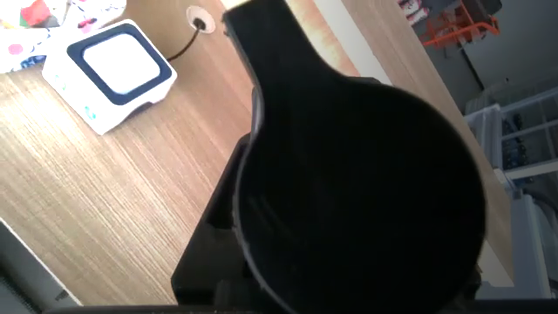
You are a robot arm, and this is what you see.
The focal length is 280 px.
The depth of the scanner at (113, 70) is 32.5 cm.
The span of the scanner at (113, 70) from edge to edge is 12.2 cm.
